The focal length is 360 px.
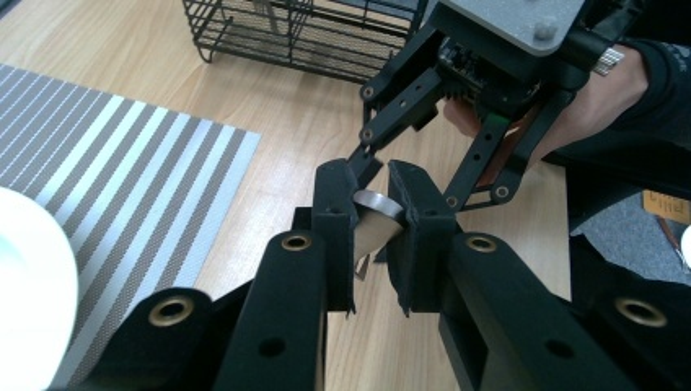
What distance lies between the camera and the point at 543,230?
1.020 feet

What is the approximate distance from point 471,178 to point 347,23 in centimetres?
28.0

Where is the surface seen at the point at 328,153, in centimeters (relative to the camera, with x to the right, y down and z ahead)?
(-1.6, -3.9, 33.1)

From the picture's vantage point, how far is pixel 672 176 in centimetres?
32.8

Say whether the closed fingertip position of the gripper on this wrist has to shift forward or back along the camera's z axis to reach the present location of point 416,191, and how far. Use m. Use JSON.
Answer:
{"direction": "back", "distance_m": 0.018}

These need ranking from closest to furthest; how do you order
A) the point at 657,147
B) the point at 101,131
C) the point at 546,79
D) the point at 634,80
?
the point at 546,79, the point at 634,80, the point at 101,131, the point at 657,147

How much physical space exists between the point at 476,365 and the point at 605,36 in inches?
6.27

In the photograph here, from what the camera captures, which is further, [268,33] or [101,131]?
[268,33]

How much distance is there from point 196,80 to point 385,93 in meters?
0.241

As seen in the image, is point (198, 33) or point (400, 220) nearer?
point (400, 220)

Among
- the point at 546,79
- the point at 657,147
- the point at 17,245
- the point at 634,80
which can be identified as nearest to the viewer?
the point at 546,79

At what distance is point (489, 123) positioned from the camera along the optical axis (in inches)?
6.58

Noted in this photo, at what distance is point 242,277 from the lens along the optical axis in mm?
272

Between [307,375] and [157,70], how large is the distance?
389 millimetres

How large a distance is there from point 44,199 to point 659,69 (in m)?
0.448

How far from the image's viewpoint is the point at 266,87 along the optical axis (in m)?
0.357

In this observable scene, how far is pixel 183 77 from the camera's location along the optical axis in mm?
354

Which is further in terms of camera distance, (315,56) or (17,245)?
(315,56)

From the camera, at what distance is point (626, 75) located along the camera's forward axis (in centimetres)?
20.9

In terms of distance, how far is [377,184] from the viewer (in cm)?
32.3

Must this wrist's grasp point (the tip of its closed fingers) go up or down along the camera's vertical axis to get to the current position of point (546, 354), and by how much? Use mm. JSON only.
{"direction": "down", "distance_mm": 21}

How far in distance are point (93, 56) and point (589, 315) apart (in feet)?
1.473

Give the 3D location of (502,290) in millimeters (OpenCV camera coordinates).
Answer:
(28, 17, 63)

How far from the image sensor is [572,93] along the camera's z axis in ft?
0.521

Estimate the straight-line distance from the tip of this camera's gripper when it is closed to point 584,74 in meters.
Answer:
0.118

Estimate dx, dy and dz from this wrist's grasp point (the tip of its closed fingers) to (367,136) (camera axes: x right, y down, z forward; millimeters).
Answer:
(2, -34, 80)

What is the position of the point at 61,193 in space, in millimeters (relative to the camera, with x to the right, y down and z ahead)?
(-234, -2, 289)
